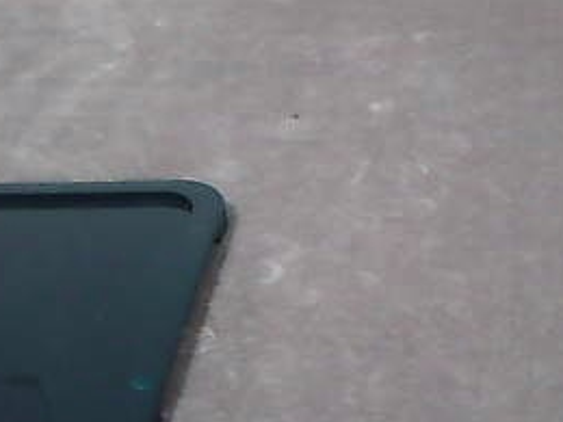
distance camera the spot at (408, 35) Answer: 532 millimetres
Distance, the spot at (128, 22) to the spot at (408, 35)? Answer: 167 millimetres
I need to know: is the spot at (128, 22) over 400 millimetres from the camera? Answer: yes
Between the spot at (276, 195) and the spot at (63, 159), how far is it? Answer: 106 millimetres
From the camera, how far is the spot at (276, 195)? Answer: 402 millimetres
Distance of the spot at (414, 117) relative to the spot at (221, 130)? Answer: 90 millimetres
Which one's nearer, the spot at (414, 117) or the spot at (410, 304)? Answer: the spot at (410, 304)
